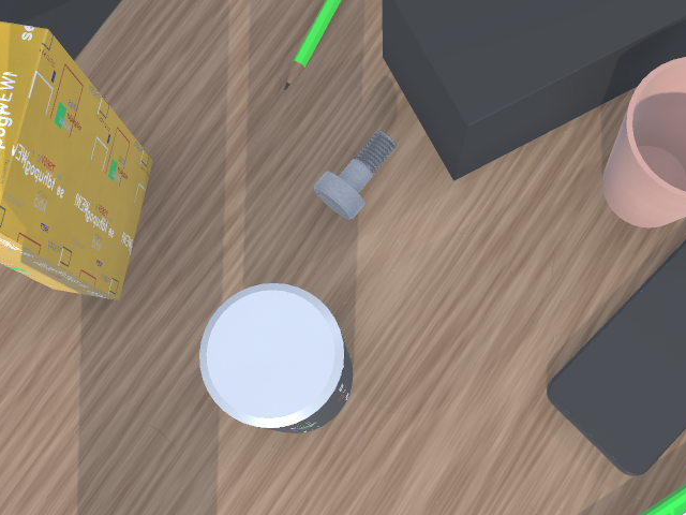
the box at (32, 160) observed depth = 38.9 cm
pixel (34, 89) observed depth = 37.9 cm
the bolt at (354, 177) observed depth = 52.1 cm
